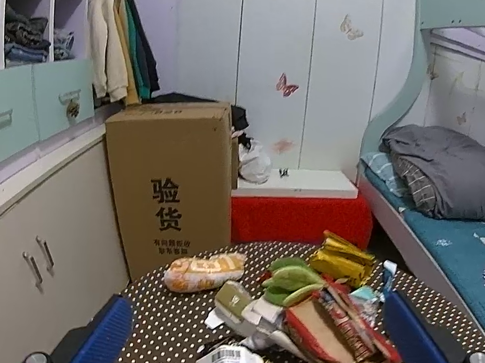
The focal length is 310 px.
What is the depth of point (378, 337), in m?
0.272
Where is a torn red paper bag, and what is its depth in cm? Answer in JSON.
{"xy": [339, 334], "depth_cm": 28.4}
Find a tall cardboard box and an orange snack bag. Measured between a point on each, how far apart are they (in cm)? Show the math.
Tall cardboard box: at (170, 180), depth ≈ 108.2 cm
Orange snack bag: at (204, 270), depth ≈ 41.7 cm
Difference in the image plane ≈ 30.7 cm
Depth difference = 108.2 - 41.7 = 66.5 cm
Total distance = √(difference in the image plane² + depth difference²) = √(30.7² + 66.5²) = 73.2 cm
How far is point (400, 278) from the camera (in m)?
0.470
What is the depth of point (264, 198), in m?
1.552
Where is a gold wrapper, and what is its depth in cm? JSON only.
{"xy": [341, 257], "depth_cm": 44.9}
